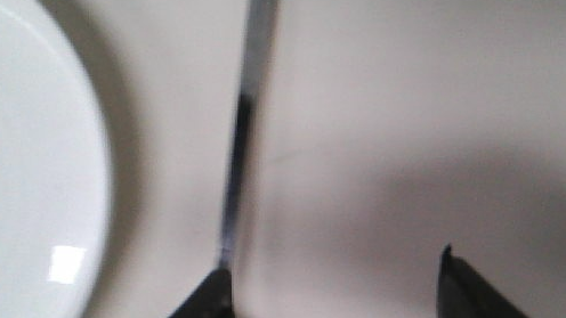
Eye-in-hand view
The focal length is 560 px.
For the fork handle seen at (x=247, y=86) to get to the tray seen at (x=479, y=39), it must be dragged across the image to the right.
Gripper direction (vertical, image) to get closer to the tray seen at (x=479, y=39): up.
